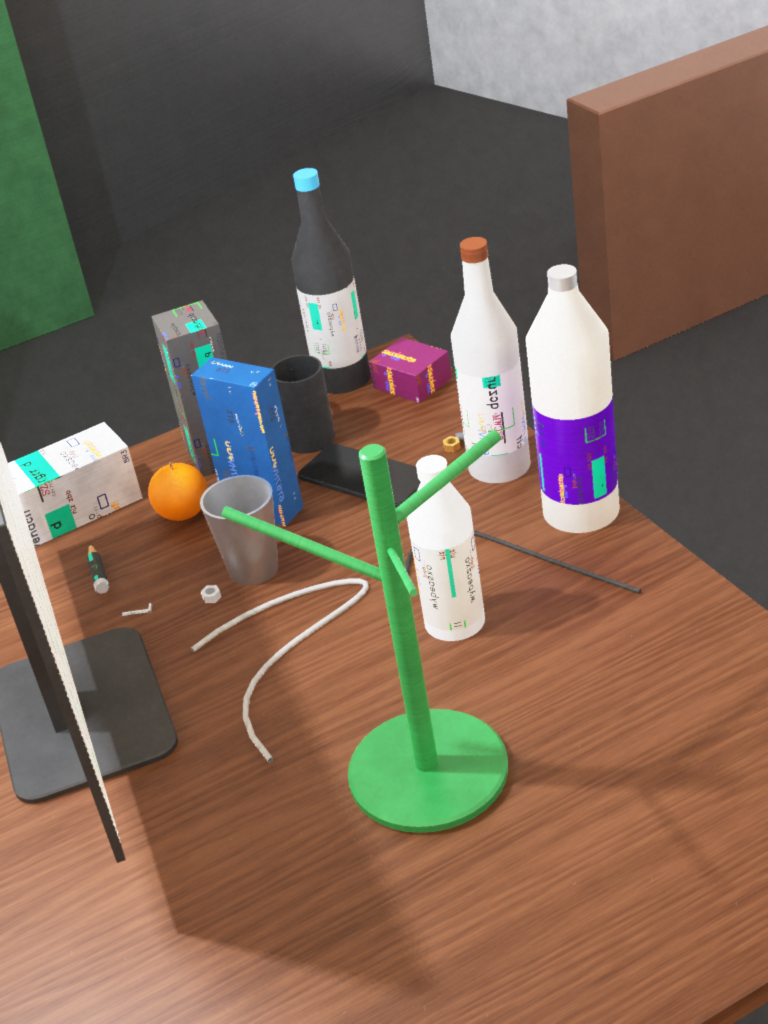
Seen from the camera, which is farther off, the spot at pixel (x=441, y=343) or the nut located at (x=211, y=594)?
spot at pixel (x=441, y=343)
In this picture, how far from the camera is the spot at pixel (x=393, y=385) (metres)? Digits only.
2.04
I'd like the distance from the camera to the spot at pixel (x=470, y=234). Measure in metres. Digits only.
4.29
